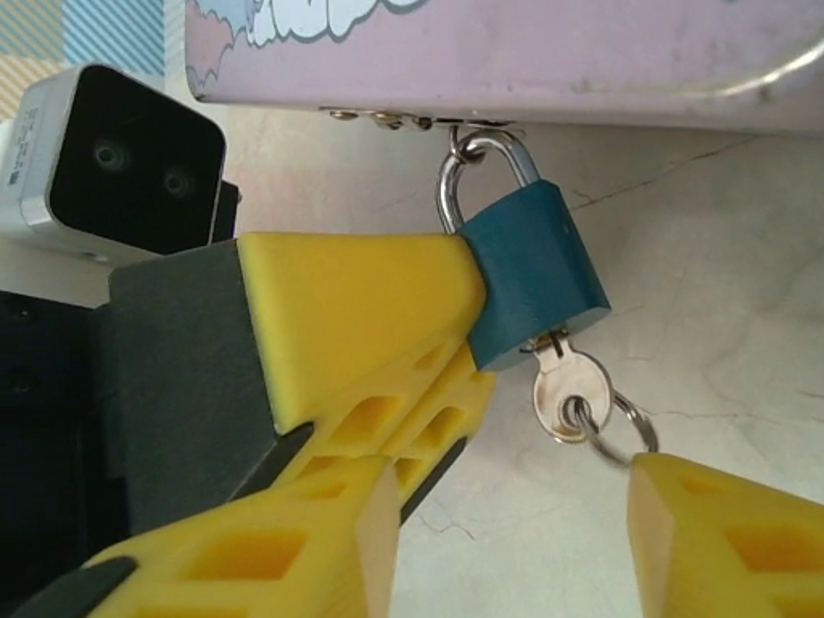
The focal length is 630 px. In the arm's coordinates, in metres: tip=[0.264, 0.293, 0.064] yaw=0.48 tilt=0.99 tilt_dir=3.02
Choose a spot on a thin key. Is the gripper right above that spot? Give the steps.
Thin key: at (570, 374)
Spot straight below the gripper: (722, 427)
Error right in the picture ~ -0.007 m
Error up in the picture ~ 0.014 m
Picture right, in the arm's axes = (cos(yaw), sin(yaw)) = (cos(0.48), sin(0.48)) = (0.887, 0.462)
Picture up, in the arm's axes = (-sin(yaw), cos(yaw)) = (-0.462, 0.887)
Move = error right * picture right + error up * picture up = -0.007 * (0.887, 0.462) + 0.014 * (-0.462, 0.887) = (-0.013, 0.009) m
Goal = tip + move = (0.264, 0.293) + (-0.013, 0.009) = (0.251, 0.302) m
Length of the move = sqrt((-0.013)**2 + 0.009**2) = 0.016 m
Lined up (within 0.02 m)? 0.016 < 0.02, so yes
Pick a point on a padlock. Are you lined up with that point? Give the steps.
Padlock: at (528, 247)
Spot straight below the gripper: (722, 427)
Error right in the picture ~ -0.005 m
Error up in the picture ~ 0.035 m
Picture right, in the arm's axes = (cos(yaw), sin(yaw)) = (cos(0.48), sin(0.48)) = (0.887, 0.462)
Picture up, in the arm's axes = (-sin(yaw), cos(yaw)) = (-0.462, 0.887)
Move = error right * picture right + error up * picture up = -0.005 * (0.887, 0.462) + 0.035 * (-0.462, 0.887) = (-0.021, 0.029) m
Goal = tip + move = (0.264, 0.293) + (-0.021, 0.029) = (0.243, 0.322) m
Length of the move = sqrt((-0.021)**2 + 0.029**2) = 0.036 m
Lined up (within 0.02 m)? 0.036 >= 0.02, so no
